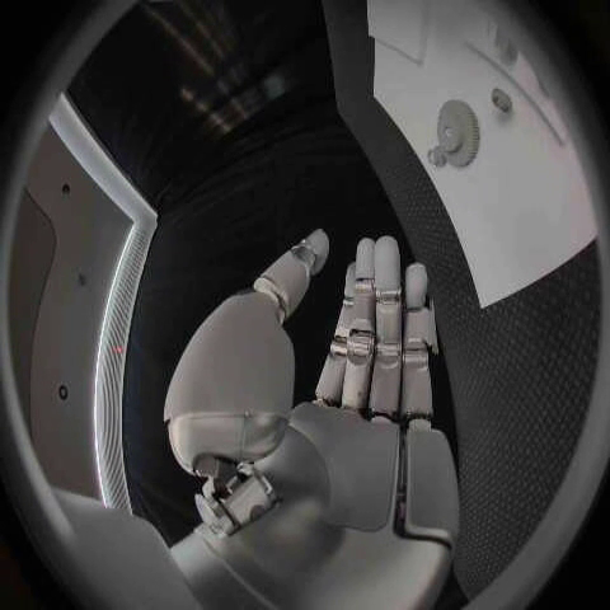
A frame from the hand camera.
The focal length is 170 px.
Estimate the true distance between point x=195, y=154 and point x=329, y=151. around 123.2 centimeters
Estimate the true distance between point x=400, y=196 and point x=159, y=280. around 159.6 centimeters
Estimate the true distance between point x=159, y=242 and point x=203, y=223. around 63.0 centimeters
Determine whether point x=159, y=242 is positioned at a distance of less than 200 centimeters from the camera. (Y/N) Y
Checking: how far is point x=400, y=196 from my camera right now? around 30.0 centimeters
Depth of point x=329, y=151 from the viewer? around 102.5 centimeters
